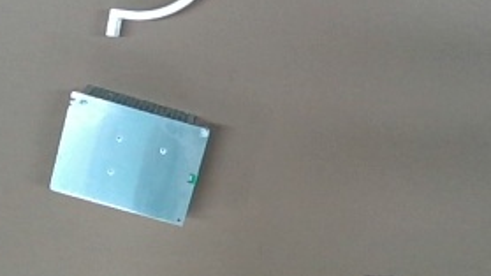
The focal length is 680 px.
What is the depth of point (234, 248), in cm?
67.5
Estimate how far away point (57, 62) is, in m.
0.651
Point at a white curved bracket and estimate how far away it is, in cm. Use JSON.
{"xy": [118, 14], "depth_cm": 61.9}
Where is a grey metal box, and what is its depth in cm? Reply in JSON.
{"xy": [131, 153], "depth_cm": 62.8}
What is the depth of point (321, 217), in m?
0.665
